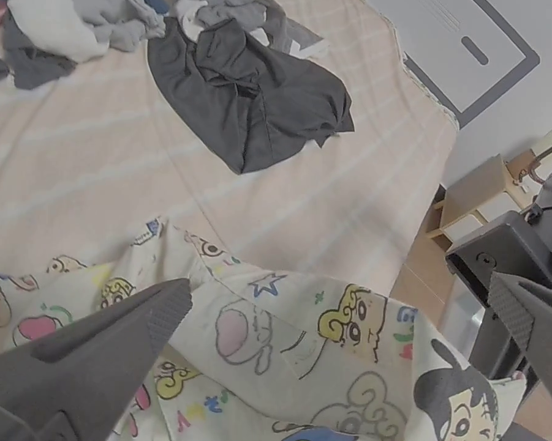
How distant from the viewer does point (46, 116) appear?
0.35 meters

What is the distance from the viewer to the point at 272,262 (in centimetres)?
43.9

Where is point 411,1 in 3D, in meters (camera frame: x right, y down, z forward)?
(0.567, -0.926, 1.056)

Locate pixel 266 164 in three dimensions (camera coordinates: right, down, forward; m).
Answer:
(-0.015, -0.086, 0.491)

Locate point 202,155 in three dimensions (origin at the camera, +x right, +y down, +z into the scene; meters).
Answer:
(-0.108, -0.091, 0.459)

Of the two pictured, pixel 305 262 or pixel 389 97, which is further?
pixel 389 97

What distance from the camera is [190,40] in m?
0.52

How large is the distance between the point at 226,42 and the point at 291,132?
21.3 centimetres

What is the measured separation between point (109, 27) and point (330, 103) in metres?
0.38

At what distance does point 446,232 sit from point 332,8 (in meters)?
1.06

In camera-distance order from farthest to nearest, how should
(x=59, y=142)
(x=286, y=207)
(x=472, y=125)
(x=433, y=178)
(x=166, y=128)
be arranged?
(x=472, y=125) > (x=433, y=178) > (x=286, y=207) > (x=166, y=128) > (x=59, y=142)

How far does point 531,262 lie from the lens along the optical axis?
0.12m

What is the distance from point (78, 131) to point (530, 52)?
147.2 cm

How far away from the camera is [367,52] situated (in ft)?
2.97

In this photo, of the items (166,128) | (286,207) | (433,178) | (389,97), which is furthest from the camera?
(389,97)

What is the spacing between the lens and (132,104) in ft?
1.40

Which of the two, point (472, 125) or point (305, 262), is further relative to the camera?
point (472, 125)

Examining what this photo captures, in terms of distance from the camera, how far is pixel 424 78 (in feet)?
3.94

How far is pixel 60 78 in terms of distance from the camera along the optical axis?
0.38 m

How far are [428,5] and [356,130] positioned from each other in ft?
2.89

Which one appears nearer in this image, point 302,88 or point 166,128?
point 166,128

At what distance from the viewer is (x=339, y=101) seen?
53.5 centimetres

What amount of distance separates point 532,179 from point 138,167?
4.609 feet
